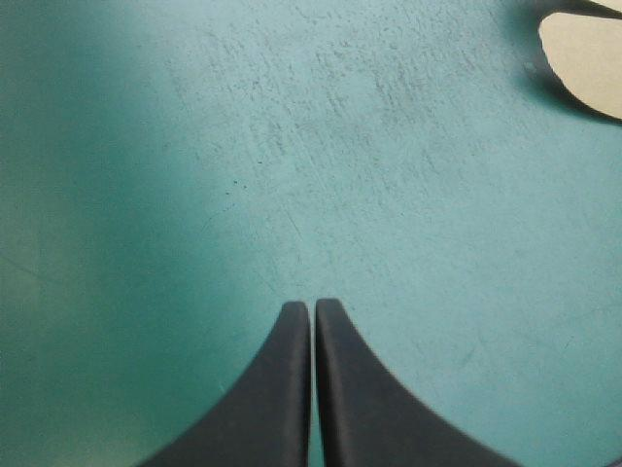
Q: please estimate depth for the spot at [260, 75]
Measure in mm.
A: 485 millimetres, roughly.
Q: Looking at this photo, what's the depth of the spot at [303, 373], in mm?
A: Estimated at 88 millimetres.
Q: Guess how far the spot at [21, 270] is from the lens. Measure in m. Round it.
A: 0.41 metres, roughly.
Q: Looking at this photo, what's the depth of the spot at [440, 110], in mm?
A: 464 millimetres from the camera.
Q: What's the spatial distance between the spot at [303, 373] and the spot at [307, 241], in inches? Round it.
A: 13 inches
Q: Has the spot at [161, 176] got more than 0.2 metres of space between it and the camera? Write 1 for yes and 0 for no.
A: 1
